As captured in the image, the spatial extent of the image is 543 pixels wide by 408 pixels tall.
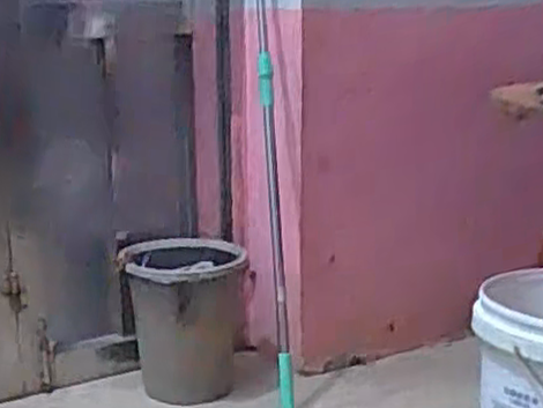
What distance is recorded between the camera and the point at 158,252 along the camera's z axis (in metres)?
1.819

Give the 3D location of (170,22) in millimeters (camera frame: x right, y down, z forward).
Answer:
(-213, -377, 1788)

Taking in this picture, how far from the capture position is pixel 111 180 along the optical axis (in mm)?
1658

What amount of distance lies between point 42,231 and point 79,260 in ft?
0.323

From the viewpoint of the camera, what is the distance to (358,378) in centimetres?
186.7

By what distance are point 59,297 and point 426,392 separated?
0.791 meters

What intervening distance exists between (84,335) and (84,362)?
5.6 centimetres

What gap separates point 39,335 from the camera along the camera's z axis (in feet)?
5.563

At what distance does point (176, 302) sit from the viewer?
168.0 centimetres

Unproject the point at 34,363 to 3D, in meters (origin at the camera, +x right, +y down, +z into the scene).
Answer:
(-0.486, 0.326, 1.680)

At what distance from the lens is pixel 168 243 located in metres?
1.808

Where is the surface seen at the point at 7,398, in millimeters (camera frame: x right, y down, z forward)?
(-529, 389, 1634)

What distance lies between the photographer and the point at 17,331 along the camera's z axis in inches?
65.50

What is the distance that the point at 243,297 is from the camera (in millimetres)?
1689

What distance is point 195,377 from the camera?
1.754 metres

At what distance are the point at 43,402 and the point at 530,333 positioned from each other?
37.39 inches

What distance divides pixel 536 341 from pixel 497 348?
0.190 ft
